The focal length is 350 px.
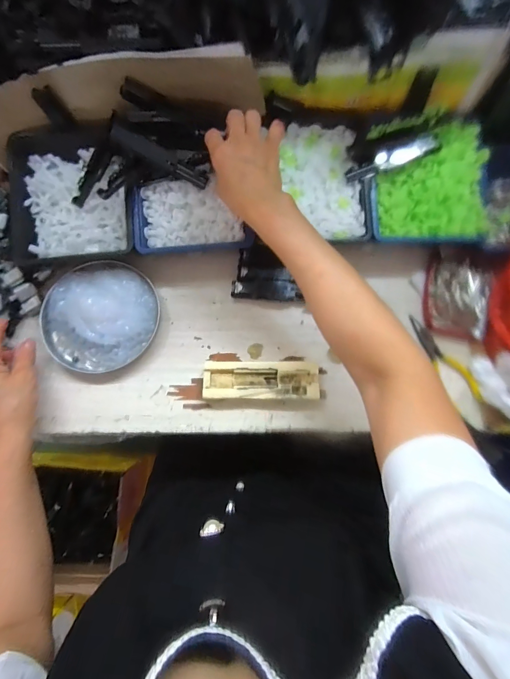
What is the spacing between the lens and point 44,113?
42.3 cm

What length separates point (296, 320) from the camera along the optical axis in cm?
45.5

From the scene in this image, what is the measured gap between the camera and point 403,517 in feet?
0.690

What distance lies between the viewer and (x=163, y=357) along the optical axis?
44.3 centimetres

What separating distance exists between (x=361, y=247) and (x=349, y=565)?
1.318 ft

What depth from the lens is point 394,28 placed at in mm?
332

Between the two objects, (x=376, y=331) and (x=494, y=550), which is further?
(x=376, y=331)

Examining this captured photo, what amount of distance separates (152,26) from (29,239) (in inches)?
10.76

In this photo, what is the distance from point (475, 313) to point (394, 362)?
0.268 m

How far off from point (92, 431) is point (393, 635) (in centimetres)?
36.6

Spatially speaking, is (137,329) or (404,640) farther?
(137,329)

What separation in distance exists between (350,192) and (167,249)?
240 mm

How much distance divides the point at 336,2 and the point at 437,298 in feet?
1.130

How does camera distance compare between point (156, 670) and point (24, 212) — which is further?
point (24, 212)

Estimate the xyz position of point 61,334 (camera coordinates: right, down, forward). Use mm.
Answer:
(-251, -7, 448)

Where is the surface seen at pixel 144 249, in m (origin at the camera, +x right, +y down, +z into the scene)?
(-0.136, -0.111, 0.424)

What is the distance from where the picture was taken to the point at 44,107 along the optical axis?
1.375 ft

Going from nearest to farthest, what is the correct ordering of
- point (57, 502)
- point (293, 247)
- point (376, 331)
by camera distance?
point (376, 331)
point (293, 247)
point (57, 502)

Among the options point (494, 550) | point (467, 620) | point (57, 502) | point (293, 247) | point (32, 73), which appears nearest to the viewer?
point (467, 620)

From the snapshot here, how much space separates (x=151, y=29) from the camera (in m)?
0.355

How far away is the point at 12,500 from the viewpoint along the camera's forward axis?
0.349m

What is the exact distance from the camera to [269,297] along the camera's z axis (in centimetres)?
45.7

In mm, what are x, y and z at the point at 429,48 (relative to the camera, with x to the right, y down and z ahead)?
(181, -304, 361)
